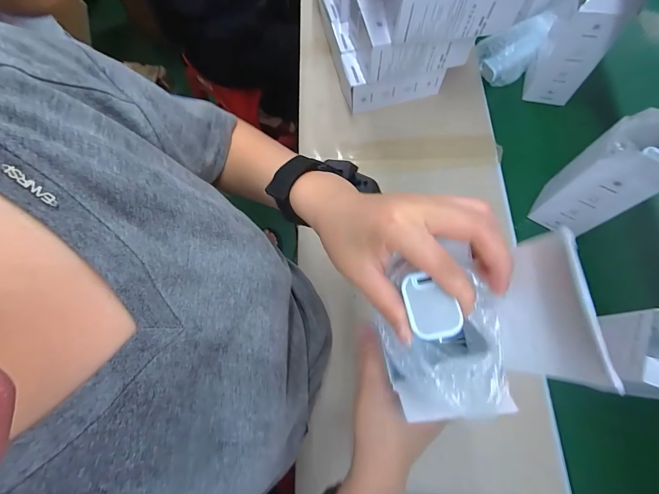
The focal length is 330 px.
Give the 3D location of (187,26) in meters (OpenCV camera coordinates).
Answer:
(-0.415, -0.645, 0.950)

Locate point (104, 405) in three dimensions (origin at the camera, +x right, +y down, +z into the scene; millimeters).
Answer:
(-102, 72, 147)

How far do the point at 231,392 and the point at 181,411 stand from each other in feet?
0.092

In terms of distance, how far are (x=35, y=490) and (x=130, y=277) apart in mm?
89

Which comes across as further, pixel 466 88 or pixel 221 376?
pixel 466 88

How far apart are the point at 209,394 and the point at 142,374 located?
0.128 ft

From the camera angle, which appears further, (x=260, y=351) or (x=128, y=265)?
(x=260, y=351)

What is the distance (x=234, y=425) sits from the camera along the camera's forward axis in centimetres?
18.7

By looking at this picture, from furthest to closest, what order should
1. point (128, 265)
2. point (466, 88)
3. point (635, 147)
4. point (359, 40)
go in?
point (466, 88), point (359, 40), point (635, 147), point (128, 265)

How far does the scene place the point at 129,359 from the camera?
15.9 cm

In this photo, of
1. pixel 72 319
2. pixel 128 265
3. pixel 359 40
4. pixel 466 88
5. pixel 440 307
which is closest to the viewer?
pixel 72 319

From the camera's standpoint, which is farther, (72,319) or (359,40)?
(359,40)

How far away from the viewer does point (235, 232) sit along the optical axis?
0.211m

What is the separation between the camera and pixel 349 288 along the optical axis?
0.557m

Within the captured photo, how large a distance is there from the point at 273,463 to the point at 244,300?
106 millimetres

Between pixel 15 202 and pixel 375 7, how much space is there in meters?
0.523

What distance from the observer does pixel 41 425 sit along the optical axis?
0.423 feet

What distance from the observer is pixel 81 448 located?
0.138 metres

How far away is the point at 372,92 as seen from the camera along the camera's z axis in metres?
0.555

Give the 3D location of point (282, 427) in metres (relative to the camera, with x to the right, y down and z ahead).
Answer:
(-0.032, 0.123, 0.222)

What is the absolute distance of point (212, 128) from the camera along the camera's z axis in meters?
0.282

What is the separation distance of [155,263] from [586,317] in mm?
211

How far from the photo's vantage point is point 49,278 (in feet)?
0.471
